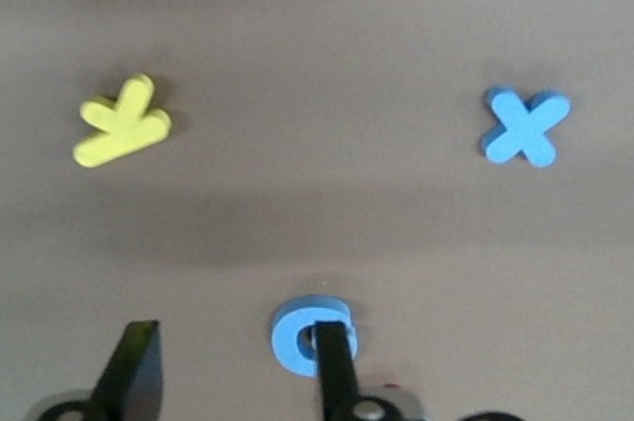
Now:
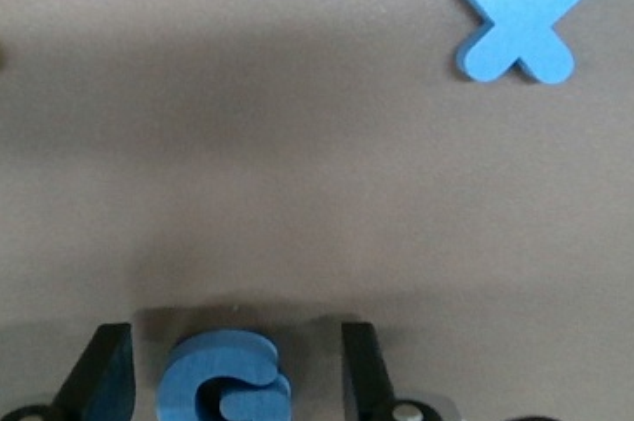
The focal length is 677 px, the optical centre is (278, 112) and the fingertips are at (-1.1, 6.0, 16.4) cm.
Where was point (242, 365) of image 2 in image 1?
[328, 317]
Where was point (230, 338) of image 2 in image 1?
[321, 301]
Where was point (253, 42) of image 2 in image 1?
[345, 122]
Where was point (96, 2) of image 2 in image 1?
[249, 93]
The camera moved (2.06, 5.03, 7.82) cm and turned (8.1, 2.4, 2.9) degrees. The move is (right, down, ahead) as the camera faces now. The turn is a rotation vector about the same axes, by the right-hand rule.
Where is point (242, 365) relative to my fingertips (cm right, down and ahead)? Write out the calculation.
Match in image 1: (328, 317)
Lens distortion: small
Corrected for the turn = (328, 317) rotated by (-8.1, -2.4, -2.9) degrees = (315, 424)
Disparity in x = 315 − 242 = 73 px
Pixels from centre = 315 − 278 = 37 px
Depth = (focal length × move right − pixels from centre × move ahead) / disparity = (677 × 2.06 − 37 × 7.82) / 73 = (1394.62 − 289.34) / 73 = 1105.28 / 73 = 15.1 cm
Right of the camera = (x − centre x) × depth / focal length = (242 − 278) × 15.1 / 677 = -0.8 cm
Down from the camera = (y − centre y) × depth / focal length = (365 − 112) × 15.1 / 677 = 5.6 cm
From the fingertips = (right, down, depth) − fingertips = (-0.8, 5.6, 15.1) − (-1.1, 6.0, 16.4) = (0.3, -0.4, -1.3) cm
Is that point where the fingertips would close? yes
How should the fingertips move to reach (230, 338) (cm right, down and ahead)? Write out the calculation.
Match in image 1: (321, 301)
Lens distortion: small
Corrected for the turn = (321, 301) rotated by (-8.1, -2.4, -2.9) degrees = (307, 407)
Disparity in x = 307 − 230 = 77 px
Pixels from centre = 307 − 278 = 29 px
Depth = (focal length × move right − pixels from centre × move ahead) / disparity = (677 × 2.06 − 29 × 7.82) / 77 = (1394.62 − 226.78) / 77 = 1167.84 / 77 = 15.2 cm
Right of the camera = (x − centre x) × depth / focal length = (230 − 278) × 15.2 / 677 = -1.1 cm
Down from the camera = (y − centre y) × depth / focal length = (338 − 112) × 15.2 / 677 = 5.1 cm
From the fingertips = (right, down, depth) − fingertips = (-1.1, 5.1, 15.2) − (-1.1, 6.0, 16.4) = (0.0, -0.9, -1.2) cm
Is that point where the fingertips would close? maybe
